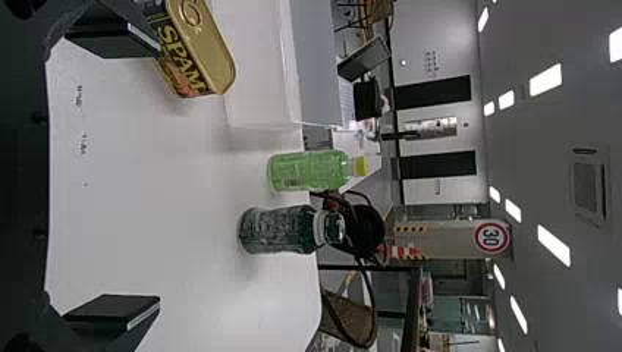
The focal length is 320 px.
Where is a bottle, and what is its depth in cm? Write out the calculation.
Position in the image: (294, 229)
Edges: (238, 229), (344, 229)
Size in pixels = 344 − 238 = 106 px
True size ≈ 13.9 cm
Depth = focal length × true size / size in pixels = 320 × 13.9 / 106 = 42.0 cm
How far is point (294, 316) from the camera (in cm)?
55.8
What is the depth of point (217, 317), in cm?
36.5
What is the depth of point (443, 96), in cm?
776.6
